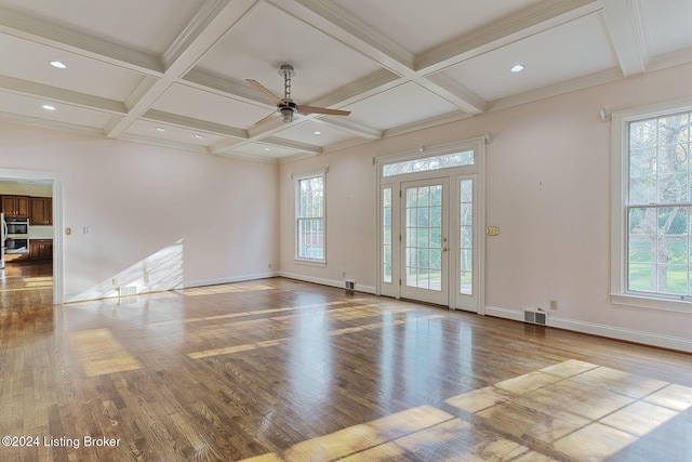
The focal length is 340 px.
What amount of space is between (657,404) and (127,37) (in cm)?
526

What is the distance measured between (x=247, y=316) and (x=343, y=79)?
3.39 m

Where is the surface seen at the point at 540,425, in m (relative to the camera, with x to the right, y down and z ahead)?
(1.23, 1.23, 2.17)

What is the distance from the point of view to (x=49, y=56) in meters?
3.46

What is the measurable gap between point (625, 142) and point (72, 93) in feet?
21.8

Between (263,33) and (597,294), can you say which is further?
(597,294)

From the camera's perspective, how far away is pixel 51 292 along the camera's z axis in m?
6.51

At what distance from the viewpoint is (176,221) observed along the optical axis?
6.90 metres

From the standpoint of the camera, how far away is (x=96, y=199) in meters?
5.95

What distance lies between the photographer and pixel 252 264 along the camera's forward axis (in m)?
8.09

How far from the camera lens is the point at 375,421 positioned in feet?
7.27

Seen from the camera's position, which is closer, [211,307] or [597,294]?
[597,294]

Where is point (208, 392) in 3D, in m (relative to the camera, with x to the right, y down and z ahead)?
(-1.05, 1.23, 2.62)

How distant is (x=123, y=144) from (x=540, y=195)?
6883mm

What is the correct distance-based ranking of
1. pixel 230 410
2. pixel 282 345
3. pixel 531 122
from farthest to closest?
pixel 531 122, pixel 282 345, pixel 230 410

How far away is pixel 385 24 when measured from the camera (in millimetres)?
2975

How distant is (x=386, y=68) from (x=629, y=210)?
3.06 metres

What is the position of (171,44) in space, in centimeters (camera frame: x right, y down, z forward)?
(-167, -178, 329)

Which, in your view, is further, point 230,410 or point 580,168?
point 580,168

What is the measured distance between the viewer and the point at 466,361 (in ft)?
10.5

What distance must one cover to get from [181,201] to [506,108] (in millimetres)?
6083

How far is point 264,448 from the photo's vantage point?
1948mm

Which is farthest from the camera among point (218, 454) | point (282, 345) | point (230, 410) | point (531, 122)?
point (531, 122)
